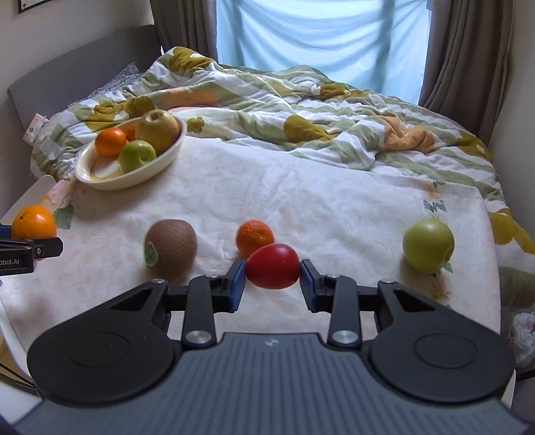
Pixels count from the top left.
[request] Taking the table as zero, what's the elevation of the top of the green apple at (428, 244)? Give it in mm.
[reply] Measured up from the table, the highest point of the green apple at (428, 244) is at 46 millimetres.
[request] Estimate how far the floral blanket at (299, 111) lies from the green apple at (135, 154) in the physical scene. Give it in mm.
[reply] The direct distance between the green apple at (135, 154) and the floral blanket at (299, 111) works out to 728 millimetres.
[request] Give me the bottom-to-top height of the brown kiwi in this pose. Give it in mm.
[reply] The brown kiwi rises 39 millimetres from the table.
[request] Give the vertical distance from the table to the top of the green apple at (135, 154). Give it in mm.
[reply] The top of the green apple at (135, 154) is 56 millimetres above the table.
